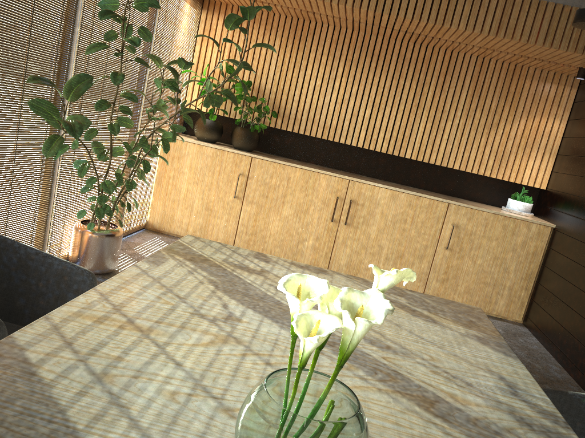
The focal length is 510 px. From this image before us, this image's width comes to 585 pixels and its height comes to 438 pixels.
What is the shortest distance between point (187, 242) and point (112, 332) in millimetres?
1291

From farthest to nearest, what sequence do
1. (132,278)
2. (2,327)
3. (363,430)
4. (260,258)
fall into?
(260,258), (132,278), (2,327), (363,430)

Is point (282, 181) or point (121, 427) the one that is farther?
point (282, 181)

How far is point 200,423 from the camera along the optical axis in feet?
4.27

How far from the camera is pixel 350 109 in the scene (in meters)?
6.63

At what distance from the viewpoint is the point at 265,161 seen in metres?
6.26

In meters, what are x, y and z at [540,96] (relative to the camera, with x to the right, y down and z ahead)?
(3.12, -1.54, 6.37)

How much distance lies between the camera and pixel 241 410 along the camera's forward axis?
1092mm

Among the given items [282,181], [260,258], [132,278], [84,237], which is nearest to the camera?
[132,278]

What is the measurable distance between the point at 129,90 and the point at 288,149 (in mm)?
2818

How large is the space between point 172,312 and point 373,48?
542cm

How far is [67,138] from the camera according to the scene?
4.29 metres

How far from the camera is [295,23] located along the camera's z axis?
21.5 ft

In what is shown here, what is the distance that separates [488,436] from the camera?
5.12 ft

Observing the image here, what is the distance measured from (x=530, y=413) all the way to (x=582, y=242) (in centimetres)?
413

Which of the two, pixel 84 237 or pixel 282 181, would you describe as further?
pixel 282 181

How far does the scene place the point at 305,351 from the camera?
1020 millimetres

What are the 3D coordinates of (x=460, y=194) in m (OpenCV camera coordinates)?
(2.27, -0.33, 6.82)

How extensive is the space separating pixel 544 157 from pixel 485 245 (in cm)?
144

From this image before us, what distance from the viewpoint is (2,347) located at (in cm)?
144

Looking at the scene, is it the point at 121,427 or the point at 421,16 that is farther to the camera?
the point at 421,16

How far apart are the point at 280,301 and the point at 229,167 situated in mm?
4191

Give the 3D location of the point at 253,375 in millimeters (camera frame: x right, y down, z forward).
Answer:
(-124, 497, 1604)
